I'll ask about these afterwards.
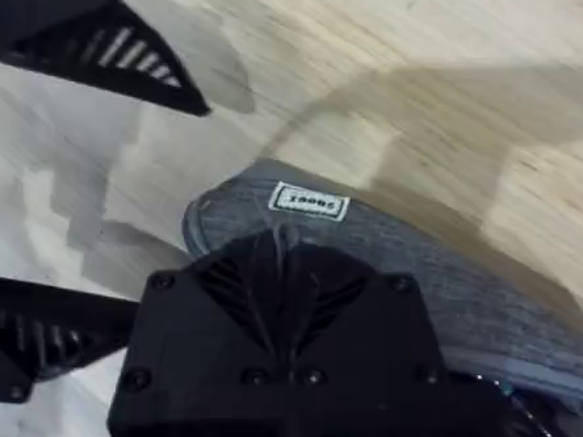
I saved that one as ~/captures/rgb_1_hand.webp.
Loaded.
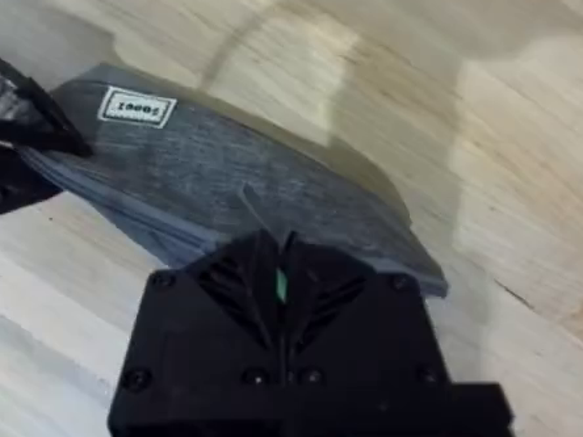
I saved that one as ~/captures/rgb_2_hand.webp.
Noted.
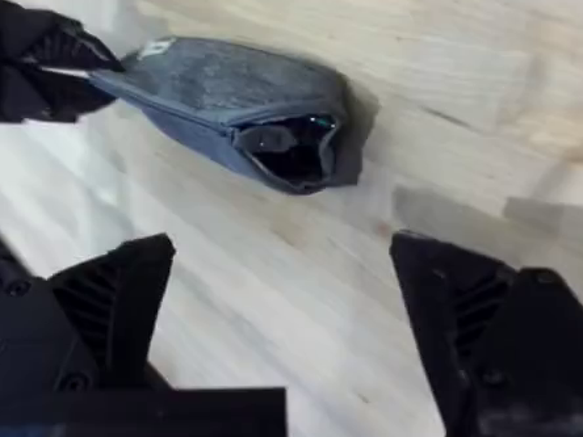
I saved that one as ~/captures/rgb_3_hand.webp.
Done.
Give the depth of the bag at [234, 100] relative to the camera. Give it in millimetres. 289 millimetres
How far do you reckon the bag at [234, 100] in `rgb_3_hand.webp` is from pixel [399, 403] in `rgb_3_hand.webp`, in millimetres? 234 millimetres
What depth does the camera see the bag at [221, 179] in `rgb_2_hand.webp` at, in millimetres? 229 millimetres
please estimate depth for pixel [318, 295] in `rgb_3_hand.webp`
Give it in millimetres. 373 millimetres
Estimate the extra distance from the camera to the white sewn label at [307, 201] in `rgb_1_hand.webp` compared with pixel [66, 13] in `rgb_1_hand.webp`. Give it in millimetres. 40 millimetres
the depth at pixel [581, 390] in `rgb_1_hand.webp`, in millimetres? 185 millimetres
